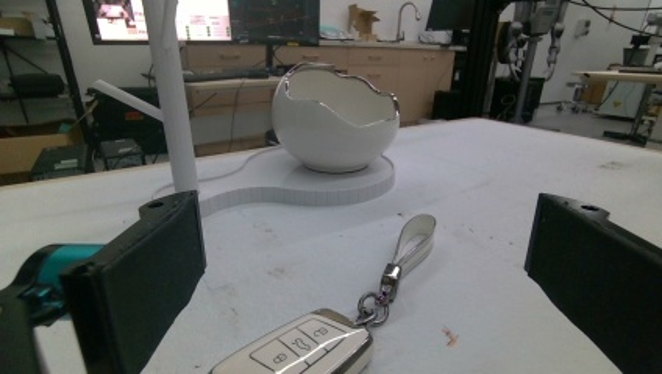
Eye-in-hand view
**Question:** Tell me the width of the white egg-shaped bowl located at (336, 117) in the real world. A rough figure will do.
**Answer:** Approx. 13 cm.

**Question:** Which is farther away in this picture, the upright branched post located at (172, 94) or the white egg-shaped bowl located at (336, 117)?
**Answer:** The white egg-shaped bowl.

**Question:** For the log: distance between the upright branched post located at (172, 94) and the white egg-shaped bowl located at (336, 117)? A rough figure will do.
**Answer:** Approx. 14 cm.

